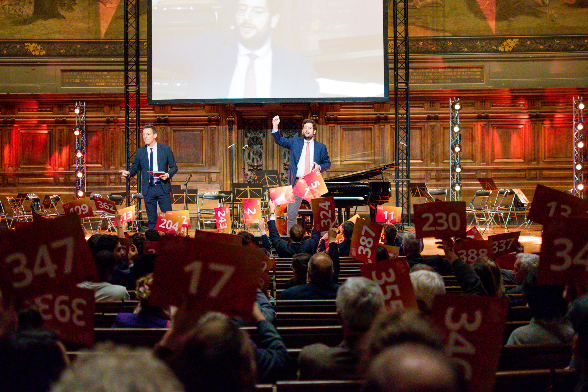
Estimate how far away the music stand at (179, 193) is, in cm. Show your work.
Edge pixels: (178, 184), (178, 203)
Real size ~ 36.4 cm
Size in pixels = 203 - 184 = 19 px
Focal length ~ 440 px
Distance = focal length * real size / size in pixels = 440 * 36.4 / 19 = 842.9 cm
